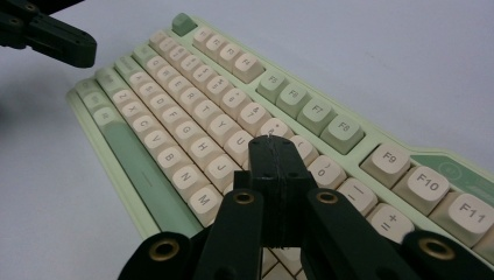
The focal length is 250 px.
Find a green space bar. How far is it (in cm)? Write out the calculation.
Location: (175, 219)
Opposite edges: (136, 189), (161, 172)
Size in the image = sqrt((161 - 136)^2 + (189 - 172)^2) = 30 px
Physical size ≈ 1.7 cm
Depth = focal length * physical size / size in the image = 250 * 1.7 / 30 = 14.2 cm
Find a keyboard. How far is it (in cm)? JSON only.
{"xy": [174, 107], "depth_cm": 17.9}
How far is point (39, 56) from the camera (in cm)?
30.4
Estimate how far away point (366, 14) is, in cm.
26.5
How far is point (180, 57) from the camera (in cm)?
20.6
